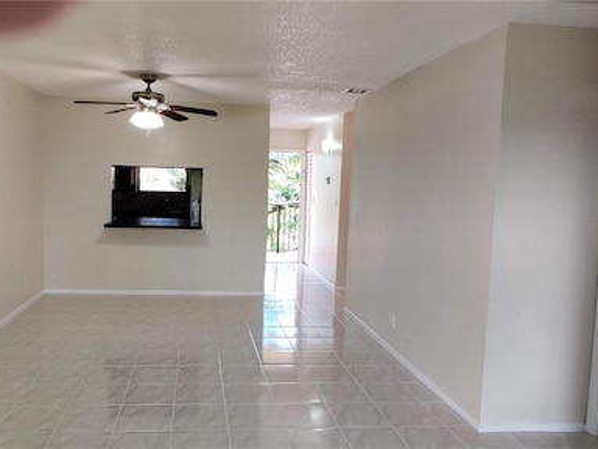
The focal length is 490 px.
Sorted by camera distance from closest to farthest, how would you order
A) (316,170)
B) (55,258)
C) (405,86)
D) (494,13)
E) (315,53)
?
1. (494,13)
2. (315,53)
3. (405,86)
4. (55,258)
5. (316,170)

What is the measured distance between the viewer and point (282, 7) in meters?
2.55

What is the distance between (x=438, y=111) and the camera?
3541mm

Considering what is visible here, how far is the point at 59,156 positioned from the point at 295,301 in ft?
10.8

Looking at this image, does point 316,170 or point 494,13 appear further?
point 316,170

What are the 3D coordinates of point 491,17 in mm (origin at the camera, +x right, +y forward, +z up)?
(998, 2722, 1088)

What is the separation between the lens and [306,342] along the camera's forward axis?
436cm

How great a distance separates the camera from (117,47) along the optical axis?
322 cm

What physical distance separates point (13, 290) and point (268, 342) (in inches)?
104

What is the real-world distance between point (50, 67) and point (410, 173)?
121 inches

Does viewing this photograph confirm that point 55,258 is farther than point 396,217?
Yes

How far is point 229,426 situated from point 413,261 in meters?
1.88

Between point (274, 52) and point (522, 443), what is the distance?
2.84 metres

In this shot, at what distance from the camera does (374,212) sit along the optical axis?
15.3 ft

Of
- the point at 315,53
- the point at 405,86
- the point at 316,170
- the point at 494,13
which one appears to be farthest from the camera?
the point at 316,170

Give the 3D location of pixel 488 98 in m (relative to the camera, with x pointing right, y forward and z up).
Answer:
(1.07, 2.96, 0.72)

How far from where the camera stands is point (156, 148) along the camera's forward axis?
5734mm

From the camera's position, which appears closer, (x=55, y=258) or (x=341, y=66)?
(x=341, y=66)

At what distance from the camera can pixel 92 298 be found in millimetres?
5517

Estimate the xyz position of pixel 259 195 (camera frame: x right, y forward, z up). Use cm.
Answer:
(-51, 608, 36)

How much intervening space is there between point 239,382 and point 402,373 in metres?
1.25

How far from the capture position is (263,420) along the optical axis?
9.39 ft

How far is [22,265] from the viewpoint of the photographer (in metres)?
4.86
